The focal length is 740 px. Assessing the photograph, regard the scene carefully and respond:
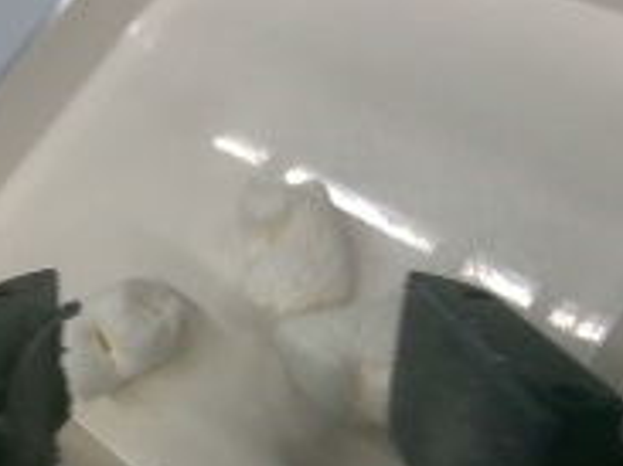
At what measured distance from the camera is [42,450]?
0.081 meters

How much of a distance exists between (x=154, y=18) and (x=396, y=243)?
0.093m

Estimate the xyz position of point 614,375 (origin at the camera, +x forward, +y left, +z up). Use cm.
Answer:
(12.8, -4.7, -2.3)

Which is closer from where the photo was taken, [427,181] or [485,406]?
[485,406]

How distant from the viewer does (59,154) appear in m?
0.184

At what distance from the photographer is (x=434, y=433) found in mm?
93

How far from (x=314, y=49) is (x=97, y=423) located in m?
0.101

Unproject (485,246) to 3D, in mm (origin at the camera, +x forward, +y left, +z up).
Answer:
(154, -33, -3)

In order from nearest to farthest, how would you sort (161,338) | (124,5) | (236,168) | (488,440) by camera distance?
(488,440) → (161,338) → (236,168) → (124,5)

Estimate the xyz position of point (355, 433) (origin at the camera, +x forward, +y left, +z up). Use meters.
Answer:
(0.141, -0.008, -0.038)

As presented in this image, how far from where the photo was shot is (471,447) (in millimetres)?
84

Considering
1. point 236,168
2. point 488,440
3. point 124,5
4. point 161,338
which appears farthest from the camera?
point 124,5

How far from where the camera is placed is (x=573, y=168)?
158 mm

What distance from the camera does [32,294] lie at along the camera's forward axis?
0.302 ft

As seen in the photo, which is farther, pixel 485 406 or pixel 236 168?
pixel 236 168

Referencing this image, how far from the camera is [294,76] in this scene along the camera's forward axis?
181 millimetres

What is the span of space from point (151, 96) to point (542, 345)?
0.129 metres

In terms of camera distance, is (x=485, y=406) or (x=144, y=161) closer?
(x=485, y=406)

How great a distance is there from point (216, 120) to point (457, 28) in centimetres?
5.7

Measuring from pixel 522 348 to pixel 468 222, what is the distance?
75mm

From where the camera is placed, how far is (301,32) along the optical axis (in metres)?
0.186

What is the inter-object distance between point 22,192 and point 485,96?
4.36 inches

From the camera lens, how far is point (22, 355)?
0.077 m
